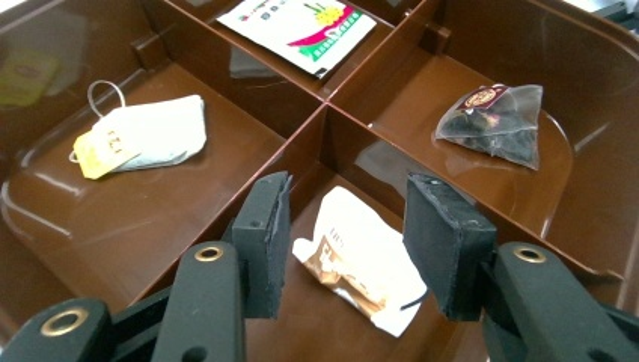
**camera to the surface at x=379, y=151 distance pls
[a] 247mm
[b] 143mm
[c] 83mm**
[b] 143mm

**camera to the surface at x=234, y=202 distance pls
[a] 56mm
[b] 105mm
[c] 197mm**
[b] 105mm

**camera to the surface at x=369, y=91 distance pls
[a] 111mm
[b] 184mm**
[b] 184mm

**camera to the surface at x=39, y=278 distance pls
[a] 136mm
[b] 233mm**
[a] 136mm

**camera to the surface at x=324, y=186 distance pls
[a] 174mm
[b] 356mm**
[a] 174mm

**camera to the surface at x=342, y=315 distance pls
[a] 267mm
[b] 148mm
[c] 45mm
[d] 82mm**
[b] 148mm

